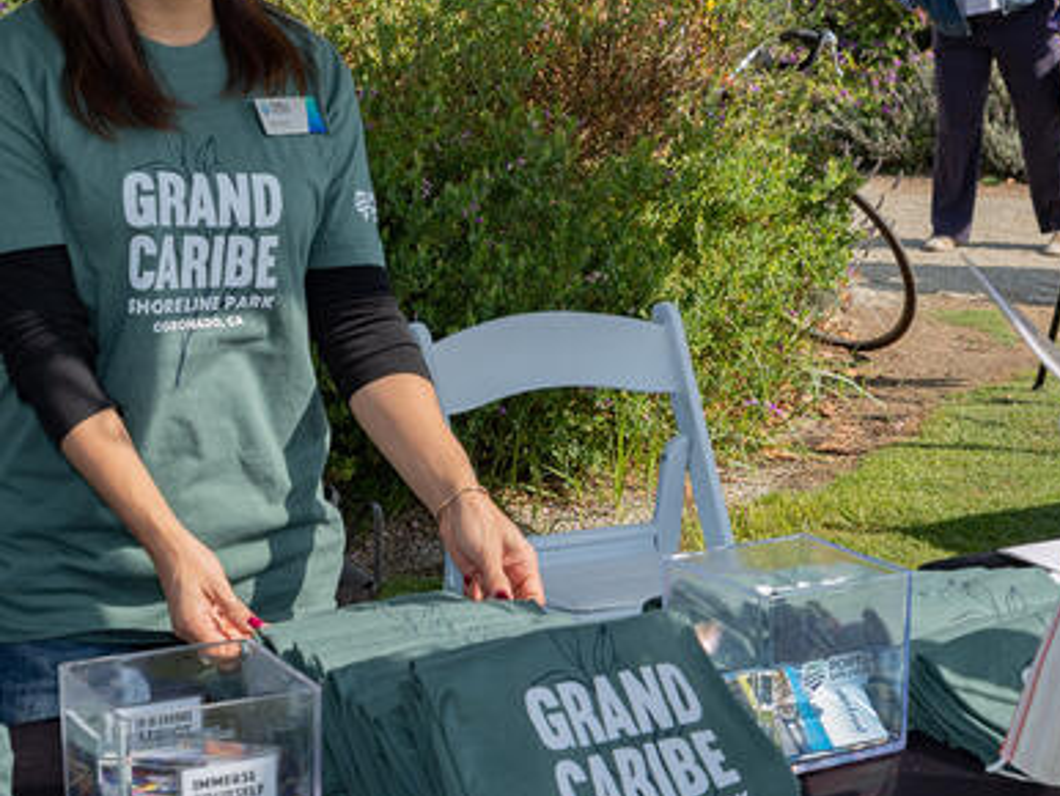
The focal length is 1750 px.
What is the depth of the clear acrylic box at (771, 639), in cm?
169.9
